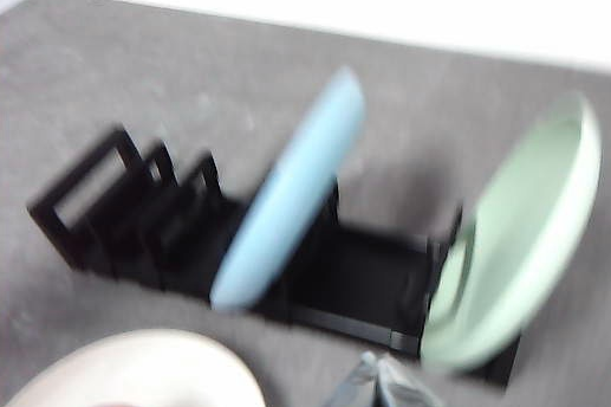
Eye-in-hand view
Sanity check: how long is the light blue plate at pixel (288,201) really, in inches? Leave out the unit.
7.0

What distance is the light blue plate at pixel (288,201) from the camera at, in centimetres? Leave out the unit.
31.0

